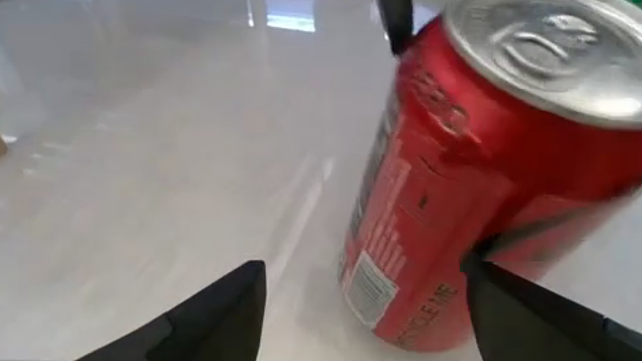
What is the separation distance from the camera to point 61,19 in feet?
1.467

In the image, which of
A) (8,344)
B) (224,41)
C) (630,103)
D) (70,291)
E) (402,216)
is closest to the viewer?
(630,103)

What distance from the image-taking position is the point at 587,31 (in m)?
0.099

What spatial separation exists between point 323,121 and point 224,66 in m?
0.115

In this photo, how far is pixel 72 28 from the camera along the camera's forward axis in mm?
429

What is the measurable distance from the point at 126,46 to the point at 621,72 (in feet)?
1.308

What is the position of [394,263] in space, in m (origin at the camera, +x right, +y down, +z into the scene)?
(0.022, 0.025, 0.128)

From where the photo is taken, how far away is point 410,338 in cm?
15.5

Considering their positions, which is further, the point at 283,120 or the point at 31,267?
the point at 283,120

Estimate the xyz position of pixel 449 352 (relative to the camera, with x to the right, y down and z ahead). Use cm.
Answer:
(5.2, 7.0, 17.4)

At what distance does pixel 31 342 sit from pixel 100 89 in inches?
8.65

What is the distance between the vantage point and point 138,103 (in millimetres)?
323

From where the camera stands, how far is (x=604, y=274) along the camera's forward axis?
0.667ft

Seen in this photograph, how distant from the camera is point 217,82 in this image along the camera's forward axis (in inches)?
13.58

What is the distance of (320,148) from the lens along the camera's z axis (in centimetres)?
27.8

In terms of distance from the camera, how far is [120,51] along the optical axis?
0.389m

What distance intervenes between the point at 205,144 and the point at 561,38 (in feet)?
0.740

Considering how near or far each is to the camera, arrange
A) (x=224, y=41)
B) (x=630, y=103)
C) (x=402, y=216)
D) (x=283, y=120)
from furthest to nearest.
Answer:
1. (x=224, y=41)
2. (x=283, y=120)
3. (x=402, y=216)
4. (x=630, y=103)

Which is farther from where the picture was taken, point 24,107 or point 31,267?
point 24,107

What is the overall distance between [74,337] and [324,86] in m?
0.236

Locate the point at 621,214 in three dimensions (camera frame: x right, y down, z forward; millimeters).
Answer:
(159, 18, 232)

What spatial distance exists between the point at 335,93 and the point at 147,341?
283mm

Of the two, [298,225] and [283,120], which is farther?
[283,120]
